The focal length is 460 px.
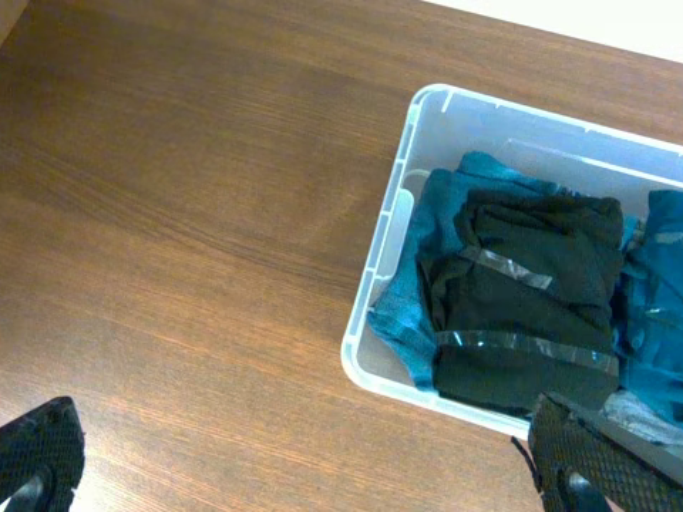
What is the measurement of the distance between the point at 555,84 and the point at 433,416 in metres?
0.43

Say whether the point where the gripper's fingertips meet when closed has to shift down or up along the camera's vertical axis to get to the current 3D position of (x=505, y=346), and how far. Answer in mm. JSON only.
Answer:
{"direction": "down", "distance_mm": 36}

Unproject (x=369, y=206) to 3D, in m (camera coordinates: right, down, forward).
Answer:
(0.030, -0.056, 0.532)

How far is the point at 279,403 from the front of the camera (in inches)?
18.22

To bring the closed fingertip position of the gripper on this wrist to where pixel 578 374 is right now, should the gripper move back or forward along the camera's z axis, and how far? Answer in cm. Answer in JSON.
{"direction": "forward", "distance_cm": 26.2}

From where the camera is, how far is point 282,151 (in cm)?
54.7

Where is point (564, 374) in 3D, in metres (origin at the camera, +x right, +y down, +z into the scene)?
(0.166, 0.089, 0.357)

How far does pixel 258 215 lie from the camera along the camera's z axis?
0.52m

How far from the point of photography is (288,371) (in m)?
0.47

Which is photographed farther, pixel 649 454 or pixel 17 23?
pixel 17 23

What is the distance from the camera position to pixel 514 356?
0.36 meters

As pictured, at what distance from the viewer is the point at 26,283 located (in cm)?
48.3

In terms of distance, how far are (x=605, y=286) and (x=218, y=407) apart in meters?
0.37

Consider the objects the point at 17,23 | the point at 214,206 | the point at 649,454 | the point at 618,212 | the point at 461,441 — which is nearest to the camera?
the point at 649,454

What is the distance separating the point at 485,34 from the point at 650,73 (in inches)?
8.31

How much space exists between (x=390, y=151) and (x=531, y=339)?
0.28 meters

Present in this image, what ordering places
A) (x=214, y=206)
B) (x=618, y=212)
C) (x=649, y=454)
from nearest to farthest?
(x=649, y=454) → (x=618, y=212) → (x=214, y=206)

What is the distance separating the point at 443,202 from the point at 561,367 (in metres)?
0.19

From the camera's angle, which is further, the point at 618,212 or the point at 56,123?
the point at 56,123

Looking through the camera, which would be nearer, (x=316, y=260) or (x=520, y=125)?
(x=520, y=125)

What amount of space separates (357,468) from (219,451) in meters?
0.14

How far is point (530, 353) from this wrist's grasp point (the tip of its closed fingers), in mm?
309

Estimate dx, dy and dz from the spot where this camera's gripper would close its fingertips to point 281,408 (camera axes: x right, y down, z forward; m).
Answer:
(-0.054, 0.120, 0.366)

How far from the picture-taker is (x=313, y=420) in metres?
0.46

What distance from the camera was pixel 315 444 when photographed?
453 mm

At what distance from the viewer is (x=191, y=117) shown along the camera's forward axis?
0.56m

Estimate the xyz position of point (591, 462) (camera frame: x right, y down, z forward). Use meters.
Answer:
(0.041, 0.034, 0.079)
